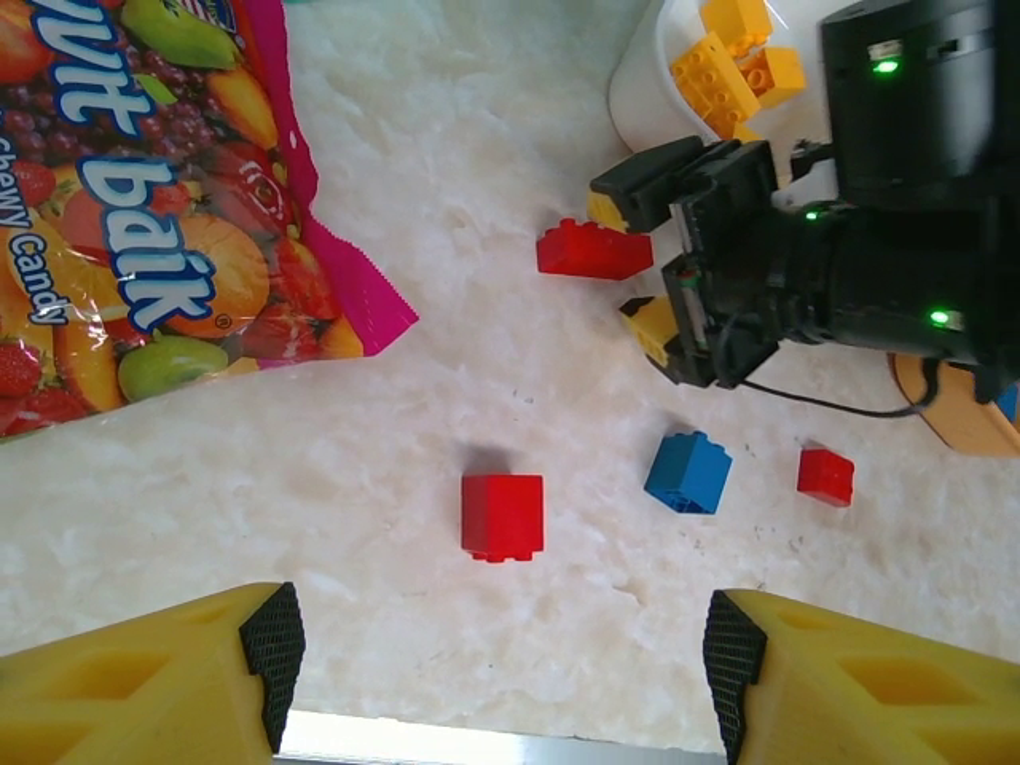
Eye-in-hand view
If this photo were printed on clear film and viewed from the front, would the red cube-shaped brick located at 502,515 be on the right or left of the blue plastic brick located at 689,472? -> Left.
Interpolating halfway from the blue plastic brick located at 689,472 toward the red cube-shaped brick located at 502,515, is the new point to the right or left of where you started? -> Left.
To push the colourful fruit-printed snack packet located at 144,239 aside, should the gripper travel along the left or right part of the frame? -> Left.
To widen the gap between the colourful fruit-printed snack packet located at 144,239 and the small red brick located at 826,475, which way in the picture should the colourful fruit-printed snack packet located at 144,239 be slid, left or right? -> Left.
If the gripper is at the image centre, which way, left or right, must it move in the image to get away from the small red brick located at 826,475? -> Left.
